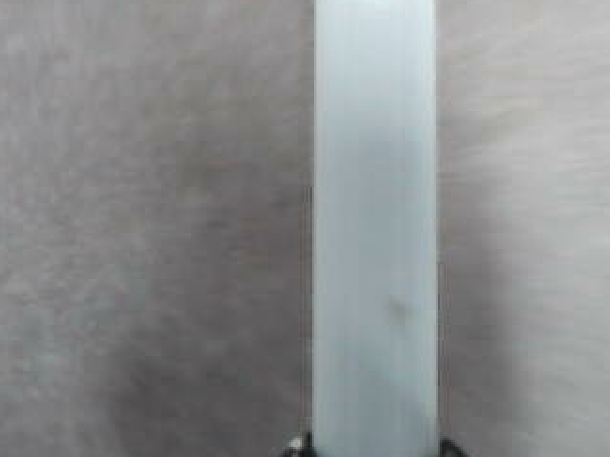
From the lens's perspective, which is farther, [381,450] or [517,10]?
[517,10]

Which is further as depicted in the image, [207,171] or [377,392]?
[207,171]

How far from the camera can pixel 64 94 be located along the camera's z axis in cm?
22.5

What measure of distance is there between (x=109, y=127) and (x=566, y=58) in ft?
0.407

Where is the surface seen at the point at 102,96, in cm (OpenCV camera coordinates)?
(-5.0, -3.3, 22.5)

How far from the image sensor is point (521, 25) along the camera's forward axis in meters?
0.244

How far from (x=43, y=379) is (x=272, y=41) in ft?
0.341

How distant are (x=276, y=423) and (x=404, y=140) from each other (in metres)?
0.095

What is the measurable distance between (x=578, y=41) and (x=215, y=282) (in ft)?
0.404

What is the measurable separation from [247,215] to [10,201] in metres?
0.055

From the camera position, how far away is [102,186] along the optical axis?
21.5 cm

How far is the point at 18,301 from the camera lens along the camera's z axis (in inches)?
7.99

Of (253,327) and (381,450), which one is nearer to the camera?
(381,450)

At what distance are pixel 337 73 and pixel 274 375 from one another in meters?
0.095

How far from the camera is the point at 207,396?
19.6cm

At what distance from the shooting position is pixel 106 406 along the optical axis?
194mm

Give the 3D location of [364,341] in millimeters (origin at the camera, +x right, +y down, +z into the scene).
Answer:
(8, 16, 119)

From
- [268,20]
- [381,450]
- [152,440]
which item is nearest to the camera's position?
[381,450]

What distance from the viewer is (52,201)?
213 millimetres

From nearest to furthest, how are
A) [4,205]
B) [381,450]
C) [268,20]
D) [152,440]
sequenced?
[381,450], [152,440], [4,205], [268,20]

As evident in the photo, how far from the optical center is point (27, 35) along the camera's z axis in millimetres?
231

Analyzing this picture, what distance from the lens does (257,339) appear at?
0.202m

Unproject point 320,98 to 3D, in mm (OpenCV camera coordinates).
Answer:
(2, -18, 126)
